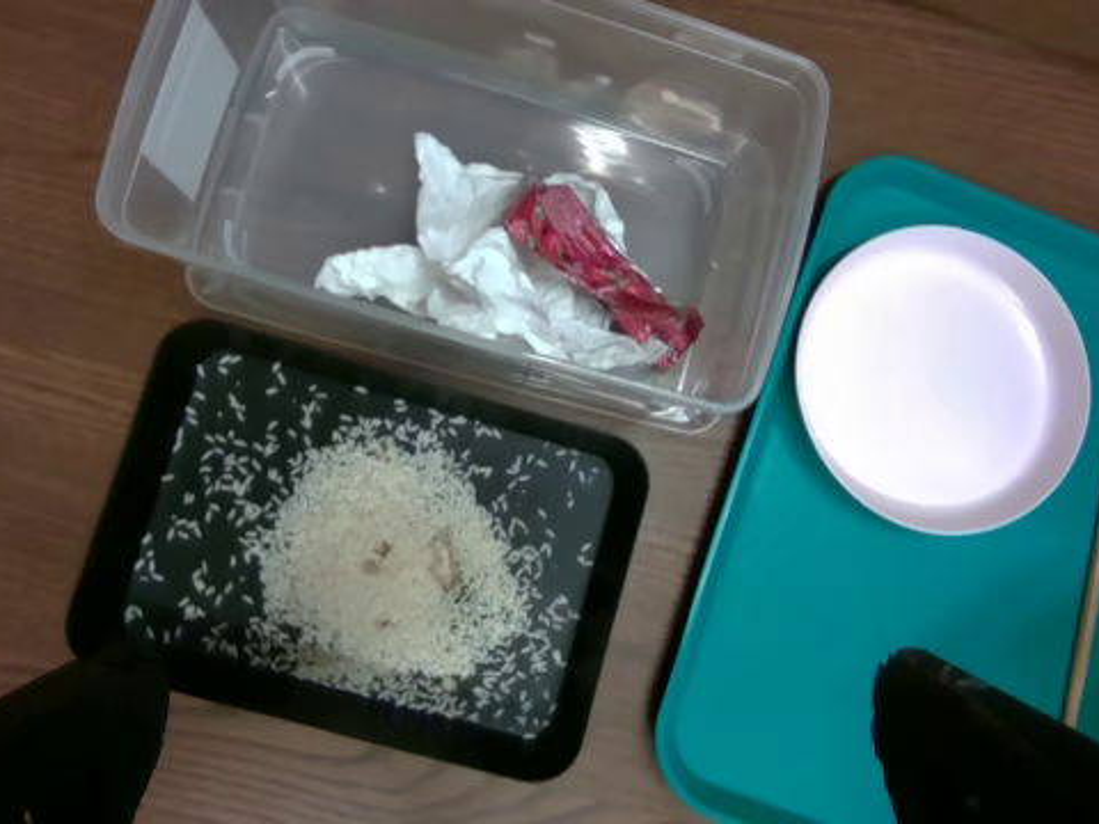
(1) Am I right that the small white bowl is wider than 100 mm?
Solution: Yes
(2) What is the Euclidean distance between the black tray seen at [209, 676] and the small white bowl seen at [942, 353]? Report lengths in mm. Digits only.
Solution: 476
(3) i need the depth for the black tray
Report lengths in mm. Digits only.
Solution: 407
